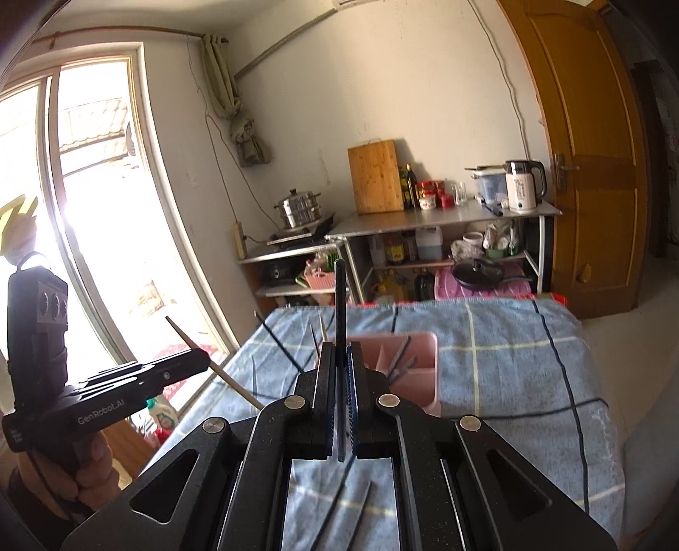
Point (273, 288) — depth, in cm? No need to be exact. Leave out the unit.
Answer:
170
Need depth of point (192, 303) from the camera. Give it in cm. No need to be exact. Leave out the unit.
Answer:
151
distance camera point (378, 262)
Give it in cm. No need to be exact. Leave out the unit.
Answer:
165
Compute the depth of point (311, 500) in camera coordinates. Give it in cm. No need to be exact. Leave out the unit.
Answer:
26
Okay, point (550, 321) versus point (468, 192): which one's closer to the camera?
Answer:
point (550, 321)
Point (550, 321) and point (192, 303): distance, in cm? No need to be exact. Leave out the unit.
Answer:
177
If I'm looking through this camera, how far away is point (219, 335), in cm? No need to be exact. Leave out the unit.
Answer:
157
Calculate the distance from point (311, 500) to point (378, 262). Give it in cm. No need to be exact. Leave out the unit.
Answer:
148
